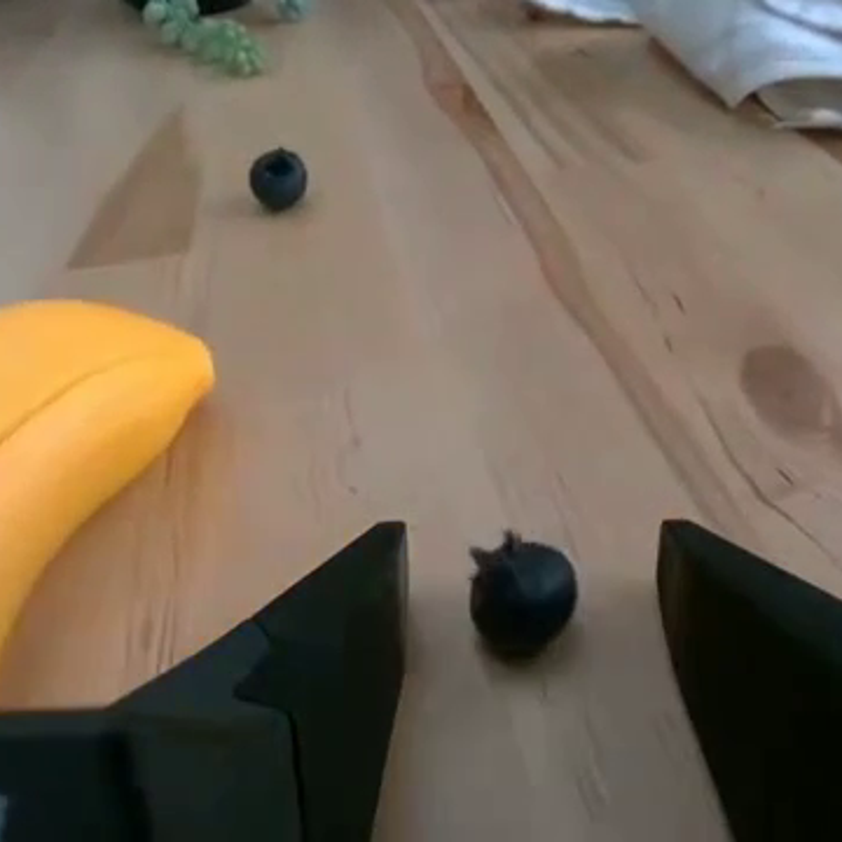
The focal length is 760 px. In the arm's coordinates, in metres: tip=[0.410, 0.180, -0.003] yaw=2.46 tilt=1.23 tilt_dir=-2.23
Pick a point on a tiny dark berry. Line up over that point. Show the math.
Tiny dark berry: pixel (525, 592)
Going straight down, the gripper lands at: (545, 549)
Error right in the picture ≈ -0.003 m
Error up in the picture ≈ -0.010 m
Picture right, in the arm's axes = (cos(yaw), sin(yaw)) = (cos(2.46), sin(2.46)) = (-0.777, 0.630)
Picture up, in the arm's axes = (-sin(yaw), cos(yaw)) = (-0.630, -0.777)
Move = error right · picture right + error up · picture up = -0.003 · (-0.777, 0.630) + (-0.010) · (-0.630, -0.777) = (0.009, 0.006) m
Target = tip + move = (0.410, 0.180) + (0.009, 0.006) = (0.419, 0.186) m
Distance to move = √(0.009² + 0.006²) = 0.011 m
Already lined up (within 0.02 m)? 0.011 < 0.02, so yes
